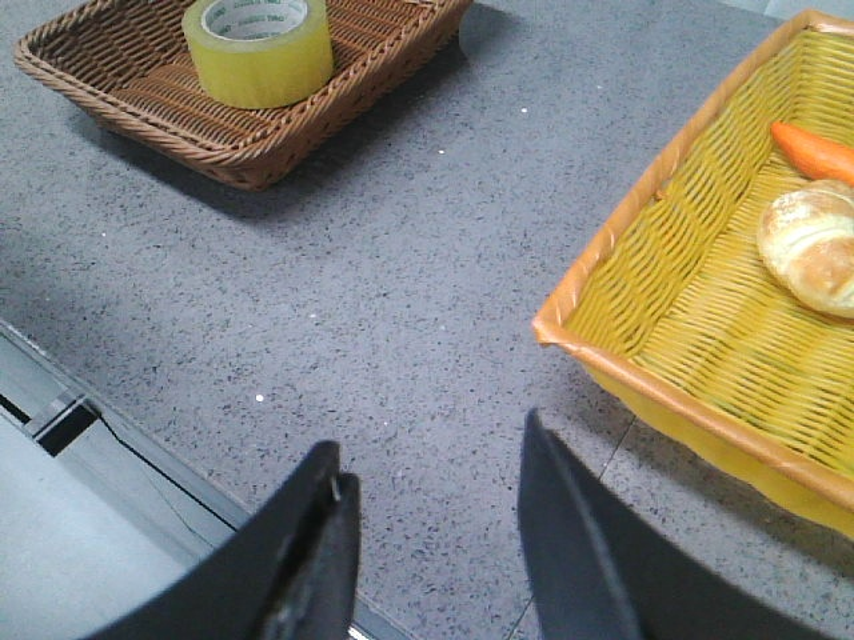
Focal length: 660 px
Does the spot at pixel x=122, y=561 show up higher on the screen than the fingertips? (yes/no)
No
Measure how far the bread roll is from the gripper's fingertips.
33.6 cm
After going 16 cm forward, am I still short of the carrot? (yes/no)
Yes
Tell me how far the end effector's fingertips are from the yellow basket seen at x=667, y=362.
27.6 cm
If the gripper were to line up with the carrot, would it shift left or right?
Right
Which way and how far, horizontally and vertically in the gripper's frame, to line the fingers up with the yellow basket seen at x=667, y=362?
Right: 12.9 cm / down: 8.5 cm
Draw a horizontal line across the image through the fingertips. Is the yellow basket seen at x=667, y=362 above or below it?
Above
